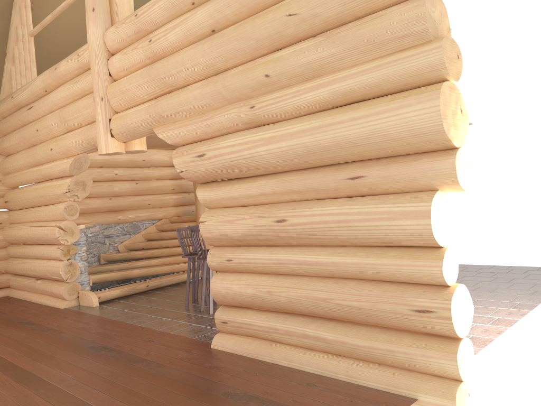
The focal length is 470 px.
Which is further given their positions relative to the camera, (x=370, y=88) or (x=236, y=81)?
(x=236, y=81)

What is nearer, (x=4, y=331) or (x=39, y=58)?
(x=4, y=331)

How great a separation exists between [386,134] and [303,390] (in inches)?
90.3

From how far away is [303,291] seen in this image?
4.55 meters

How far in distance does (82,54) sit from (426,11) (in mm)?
5926

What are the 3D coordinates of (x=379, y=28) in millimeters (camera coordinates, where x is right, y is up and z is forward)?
(886, 1420, 3822)

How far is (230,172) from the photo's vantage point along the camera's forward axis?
527cm

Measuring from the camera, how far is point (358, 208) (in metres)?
4.08

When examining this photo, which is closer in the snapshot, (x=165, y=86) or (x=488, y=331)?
(x=488, y=331)

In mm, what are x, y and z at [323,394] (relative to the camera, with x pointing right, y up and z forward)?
(448, -1613, 3957)

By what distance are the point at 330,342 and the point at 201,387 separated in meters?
1.27

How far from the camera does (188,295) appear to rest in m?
7.92

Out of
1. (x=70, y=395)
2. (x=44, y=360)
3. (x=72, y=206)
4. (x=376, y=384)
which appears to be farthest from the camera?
(x=72, y=206)

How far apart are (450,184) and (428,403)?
1.71 metres

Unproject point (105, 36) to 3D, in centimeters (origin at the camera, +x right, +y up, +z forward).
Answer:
(-247, 249, 702)

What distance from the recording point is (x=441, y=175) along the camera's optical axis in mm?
3635

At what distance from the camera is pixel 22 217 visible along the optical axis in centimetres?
1022

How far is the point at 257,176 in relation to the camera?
17.0ft

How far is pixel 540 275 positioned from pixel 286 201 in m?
5.52

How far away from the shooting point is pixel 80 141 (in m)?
7.79

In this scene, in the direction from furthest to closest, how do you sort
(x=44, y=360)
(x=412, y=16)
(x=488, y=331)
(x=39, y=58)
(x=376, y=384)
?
(x=39, y=58), (x=44, y=360), (x=488, y=331), (x=376, y=384), (x=412, y=16)

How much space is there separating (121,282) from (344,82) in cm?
849

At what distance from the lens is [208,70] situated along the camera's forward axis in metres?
5.50
